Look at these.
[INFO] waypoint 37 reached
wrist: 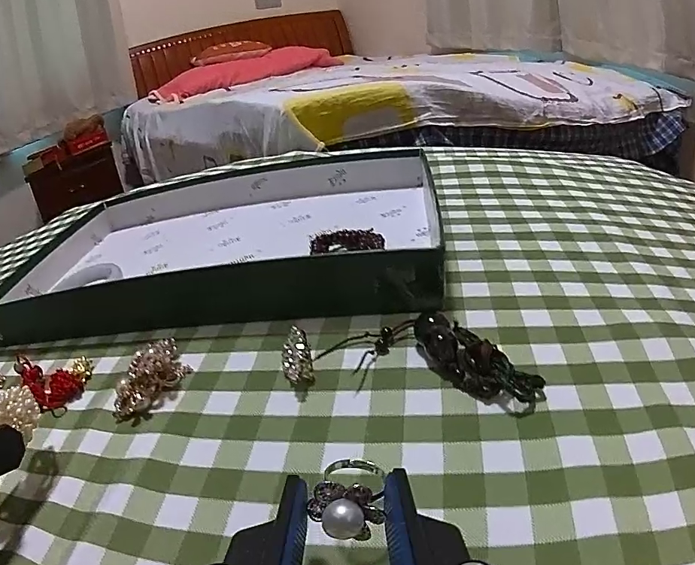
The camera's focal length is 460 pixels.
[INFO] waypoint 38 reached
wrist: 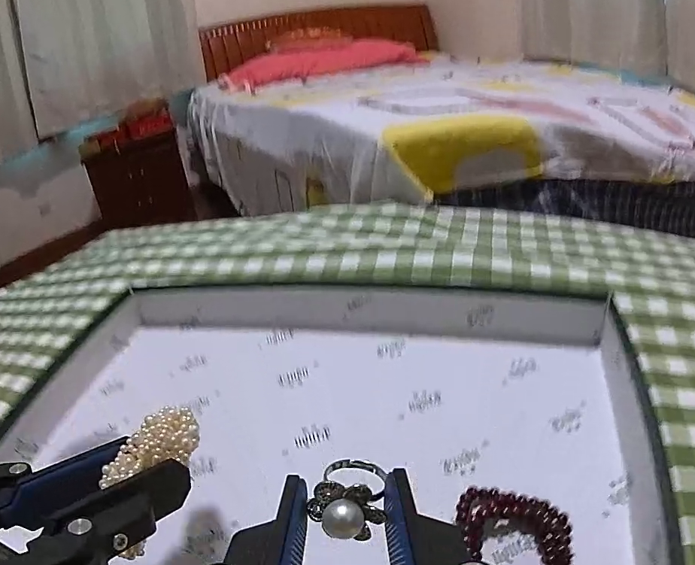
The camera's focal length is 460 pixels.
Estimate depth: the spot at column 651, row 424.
6.0 inches.
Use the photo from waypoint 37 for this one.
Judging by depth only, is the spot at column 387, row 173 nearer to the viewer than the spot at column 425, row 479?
No.
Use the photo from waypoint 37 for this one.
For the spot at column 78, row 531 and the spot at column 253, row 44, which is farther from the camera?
The spot at column 253, row 44.
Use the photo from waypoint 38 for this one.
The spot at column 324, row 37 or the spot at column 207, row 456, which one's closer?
The spot at column 207, row 456.
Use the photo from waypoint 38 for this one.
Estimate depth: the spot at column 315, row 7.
92.1 inches.
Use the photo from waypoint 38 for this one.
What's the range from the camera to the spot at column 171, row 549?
6.5 inches.
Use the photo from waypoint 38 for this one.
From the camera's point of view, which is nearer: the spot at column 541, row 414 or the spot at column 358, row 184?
The spot at column 541, row 414.
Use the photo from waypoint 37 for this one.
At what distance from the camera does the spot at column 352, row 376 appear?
7.7 inches.
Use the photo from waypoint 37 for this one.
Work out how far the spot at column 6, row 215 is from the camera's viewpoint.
81.2 inches.
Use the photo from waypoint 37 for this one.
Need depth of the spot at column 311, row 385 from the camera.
7.6 inches.
